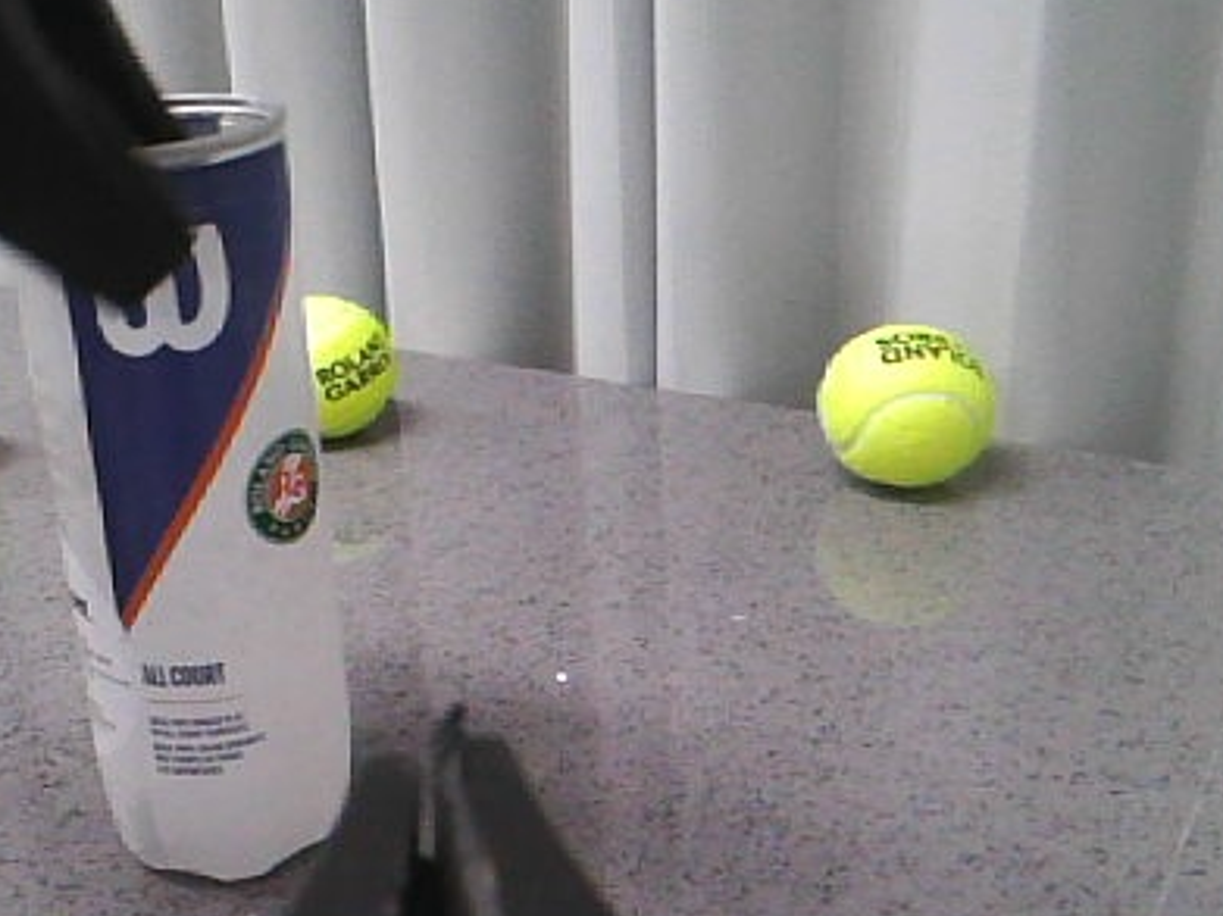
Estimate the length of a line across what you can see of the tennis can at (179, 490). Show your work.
Actual span: about 6.4 cm
Edge pixels: (61, 504), (315, 475)
Span in pixels = sqrt((315 - 61)^2 + (504 - 475)^2) = 256 px
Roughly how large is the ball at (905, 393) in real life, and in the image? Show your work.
Actual span: about 6.3 cm
Edge pixels: (905, 326), (905, 486)
Span in pixels = 486 - 326 = 160 px
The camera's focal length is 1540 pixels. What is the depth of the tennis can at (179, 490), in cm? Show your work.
Distance from the camera = focal length * actual span / span in pixels = 1540 * 6.4 / 256 = 38.5 cm
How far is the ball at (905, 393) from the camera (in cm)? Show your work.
Distance from the camera = focal length * actual span / span in pixels = 1540 * 6.3 / 160 = 60.6 cm
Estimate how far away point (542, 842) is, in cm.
9.7
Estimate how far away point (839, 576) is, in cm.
56.7
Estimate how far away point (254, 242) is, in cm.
35.6
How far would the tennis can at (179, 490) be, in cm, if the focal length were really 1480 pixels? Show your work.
Distance from the camera = focal length * actual span / span in pixels = 1480 * 6.4 / 256 = 37.0 cm
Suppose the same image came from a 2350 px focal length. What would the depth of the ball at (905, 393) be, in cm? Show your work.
Distance from the camera = focal length * actual span / span in pixels = 2350 * 6.3 / 160 = 92.5 cm
